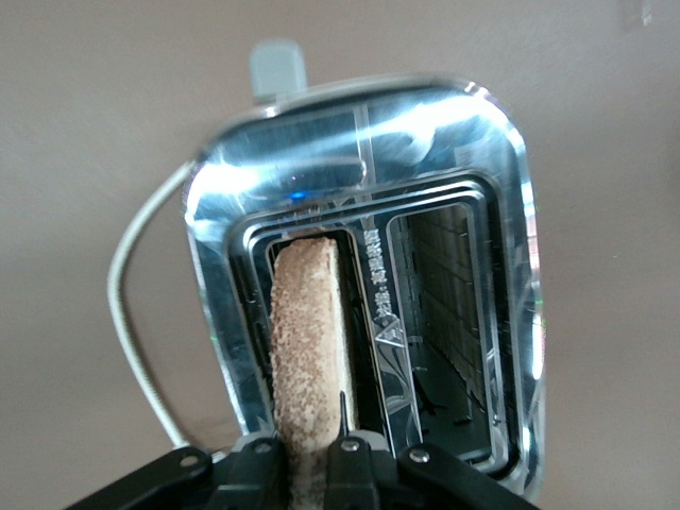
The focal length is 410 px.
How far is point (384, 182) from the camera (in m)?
0.167
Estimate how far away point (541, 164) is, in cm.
36.5
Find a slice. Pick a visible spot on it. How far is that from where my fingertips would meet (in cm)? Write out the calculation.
Where the fingertips would meet: at (317, 415), depth ~ 16.4 cm
Slice: at (309, 330), depth ~ 13.5 cm
Ahead = object depth - fingertip depth = 13.5 - 16.4 = -2.9 cm
Right of the fingertips ~ -0.1 cm
Down from the fingertips ~ -3.9 cm
Distance = sqrt(ahead**2 + right**2 + down**2) = sqrt((-2.9)**2 + (-0.1)**2 + (-3.9)**2) = 4.9 cm
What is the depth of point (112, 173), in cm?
32.1
